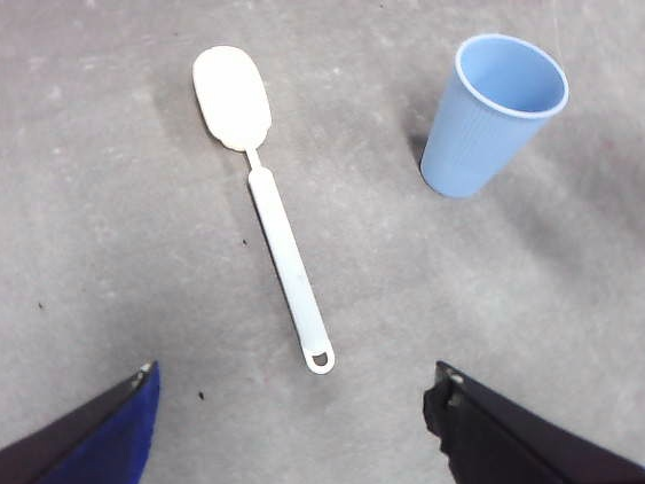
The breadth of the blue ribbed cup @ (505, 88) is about 7.4 cm.
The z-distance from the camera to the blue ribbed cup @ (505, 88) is 40.7 cm.
